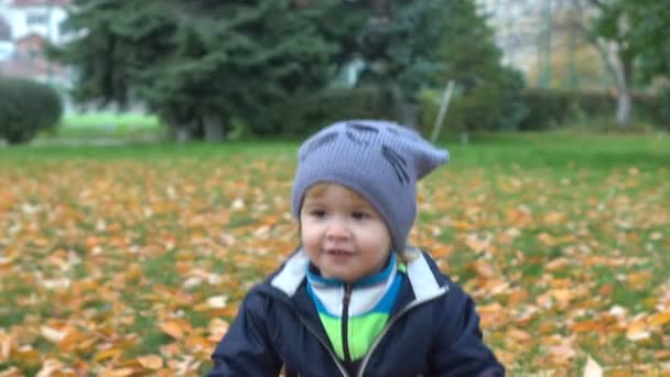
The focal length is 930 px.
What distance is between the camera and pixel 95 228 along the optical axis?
22.1 ft

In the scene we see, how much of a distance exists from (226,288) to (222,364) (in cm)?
243

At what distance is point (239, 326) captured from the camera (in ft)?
7.54

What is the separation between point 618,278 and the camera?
457 cm

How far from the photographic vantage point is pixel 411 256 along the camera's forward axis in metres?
2.32

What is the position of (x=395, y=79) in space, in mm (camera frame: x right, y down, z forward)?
(1377, -2489, 21422)

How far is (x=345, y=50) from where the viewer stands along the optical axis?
71.1ft

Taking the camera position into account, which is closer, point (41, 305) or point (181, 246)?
point (41, 305)

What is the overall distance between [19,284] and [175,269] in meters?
0.84

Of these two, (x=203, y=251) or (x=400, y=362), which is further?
(x=203, y=251)

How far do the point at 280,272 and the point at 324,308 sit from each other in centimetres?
16

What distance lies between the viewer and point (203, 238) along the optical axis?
20.4 feet

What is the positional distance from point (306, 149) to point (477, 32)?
2092 cm

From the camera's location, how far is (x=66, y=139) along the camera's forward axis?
25688mm

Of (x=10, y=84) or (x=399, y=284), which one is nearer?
(x=399, y=284)

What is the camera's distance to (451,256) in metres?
5.26

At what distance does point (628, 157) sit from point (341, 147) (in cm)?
1277

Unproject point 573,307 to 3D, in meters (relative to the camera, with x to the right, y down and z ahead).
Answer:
(1.05, 0.52, 4.13)

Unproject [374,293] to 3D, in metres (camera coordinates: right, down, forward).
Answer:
(0.09, 0.25, 2.24)

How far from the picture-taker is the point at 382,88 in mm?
21984

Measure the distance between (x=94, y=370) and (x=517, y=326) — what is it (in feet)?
5.61

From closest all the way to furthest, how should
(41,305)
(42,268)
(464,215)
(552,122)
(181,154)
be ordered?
(41,305) < (42,268) < (464,215) < (181,154) < (552,122)

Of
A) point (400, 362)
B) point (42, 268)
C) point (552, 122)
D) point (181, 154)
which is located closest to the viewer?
point (400, 362)
